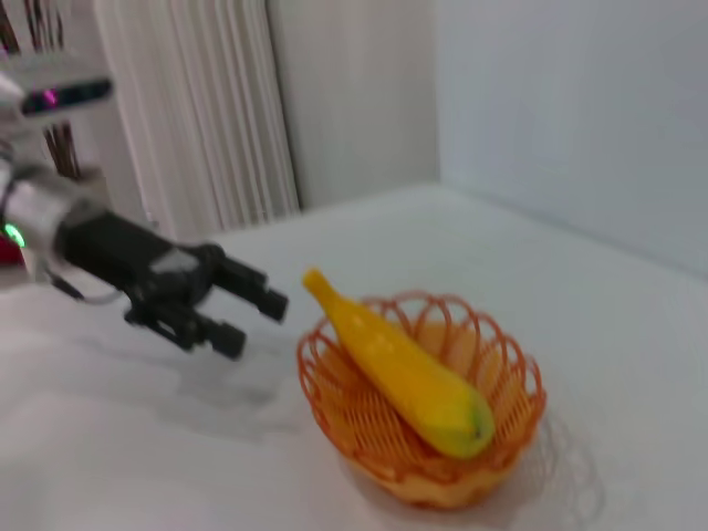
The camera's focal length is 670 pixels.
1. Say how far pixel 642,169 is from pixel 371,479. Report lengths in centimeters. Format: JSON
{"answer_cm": 36.5}
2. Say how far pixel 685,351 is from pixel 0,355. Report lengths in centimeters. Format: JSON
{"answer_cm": 51.8}
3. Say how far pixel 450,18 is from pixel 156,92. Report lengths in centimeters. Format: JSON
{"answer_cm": 107.8}
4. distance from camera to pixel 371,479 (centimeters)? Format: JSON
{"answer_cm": 35.8}
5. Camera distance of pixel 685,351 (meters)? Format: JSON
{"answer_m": 0.438}
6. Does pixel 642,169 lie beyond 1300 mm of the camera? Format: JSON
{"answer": false}
